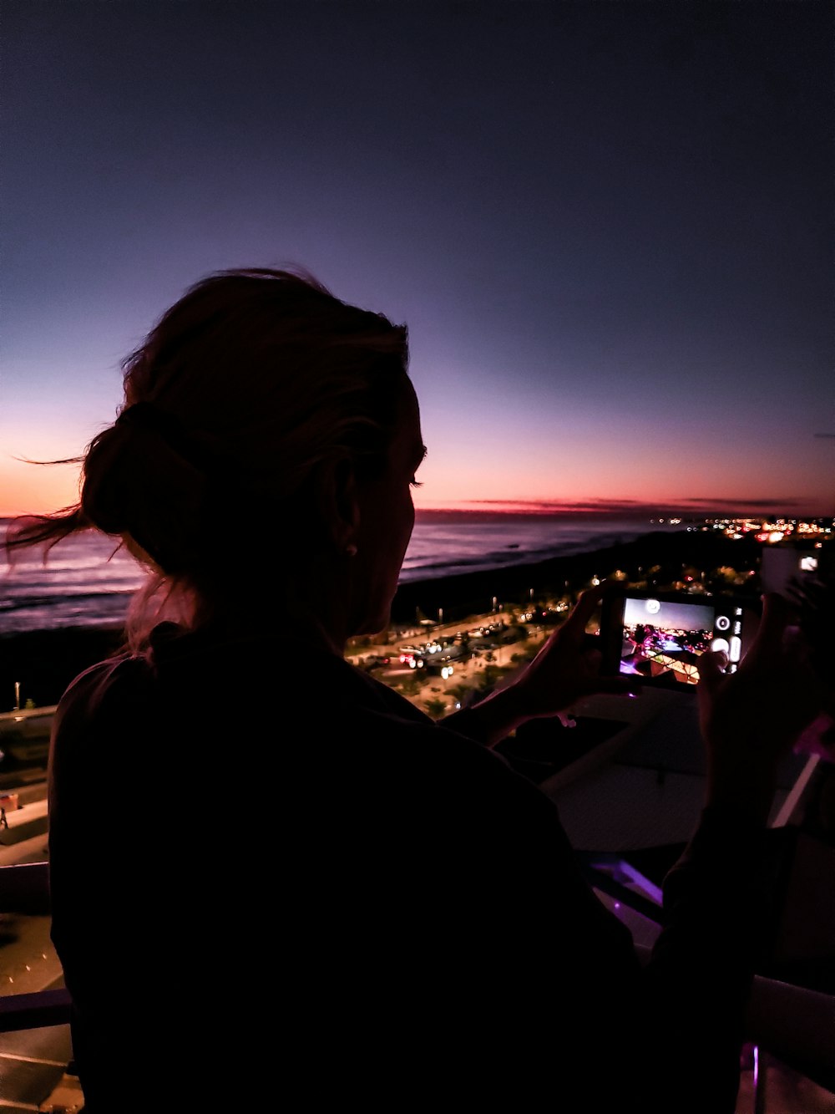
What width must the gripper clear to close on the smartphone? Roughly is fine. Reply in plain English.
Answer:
Measured across, the smartphone comes to 9 cm.
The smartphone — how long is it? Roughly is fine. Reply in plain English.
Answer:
At full length, the smartphone measures close to 14 cm.
